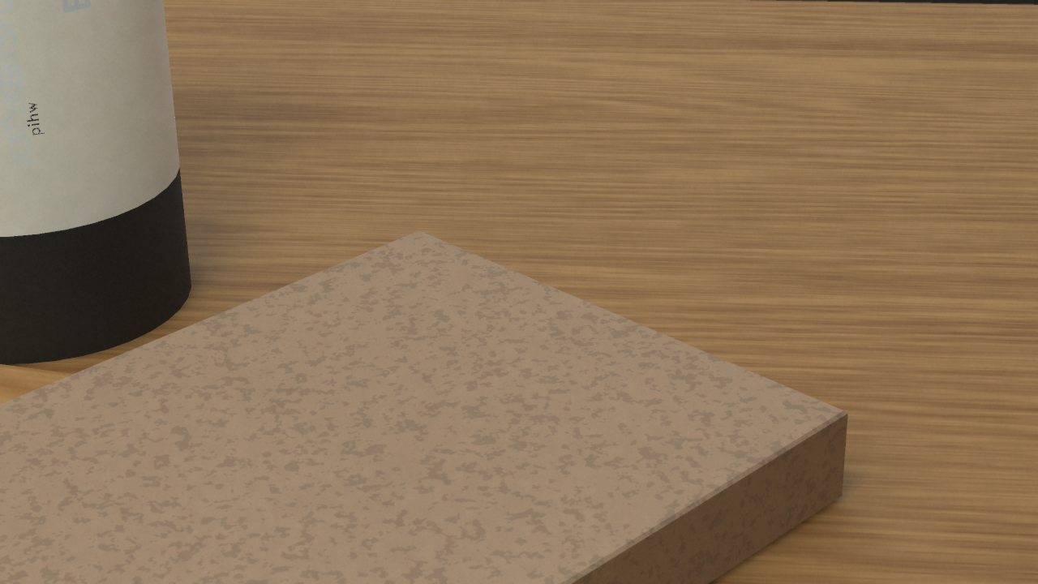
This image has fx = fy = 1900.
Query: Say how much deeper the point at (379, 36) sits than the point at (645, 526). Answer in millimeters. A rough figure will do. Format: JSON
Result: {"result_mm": 376}
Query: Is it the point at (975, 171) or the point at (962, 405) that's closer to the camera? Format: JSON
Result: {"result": "point at (962, 405)"}
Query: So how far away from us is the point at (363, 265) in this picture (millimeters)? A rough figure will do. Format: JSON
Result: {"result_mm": 540}
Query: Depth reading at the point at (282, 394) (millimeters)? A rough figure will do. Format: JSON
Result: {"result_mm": 474}
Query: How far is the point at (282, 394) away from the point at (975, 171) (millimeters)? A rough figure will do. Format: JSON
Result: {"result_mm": 293}
